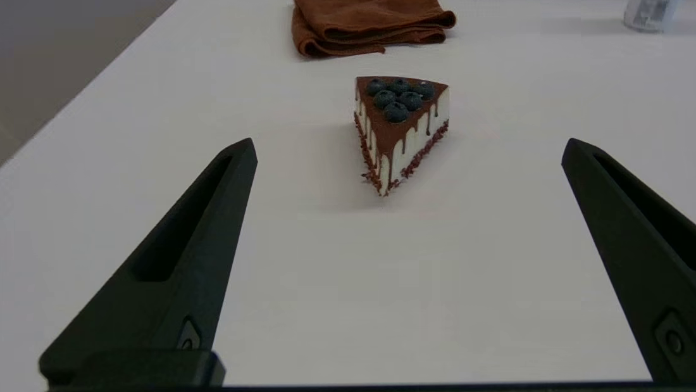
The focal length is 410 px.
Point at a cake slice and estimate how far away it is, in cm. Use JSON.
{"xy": [402, 104], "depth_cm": 26.8}
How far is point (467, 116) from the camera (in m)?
0.35
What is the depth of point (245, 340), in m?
0.20
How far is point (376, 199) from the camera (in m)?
0.27
